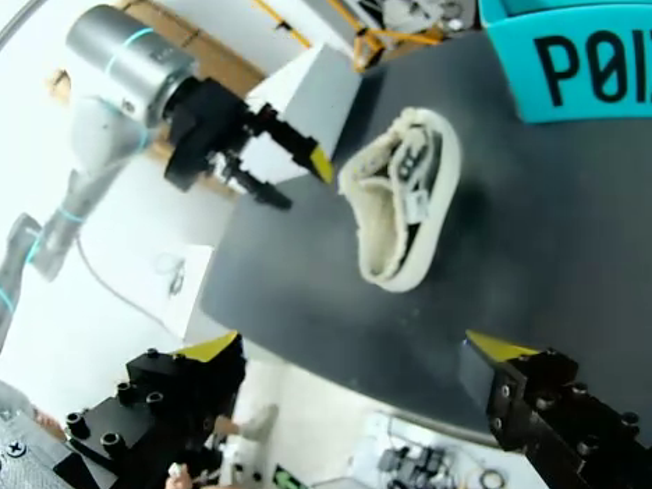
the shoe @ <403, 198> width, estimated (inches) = 5.5
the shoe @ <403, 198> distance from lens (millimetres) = 309
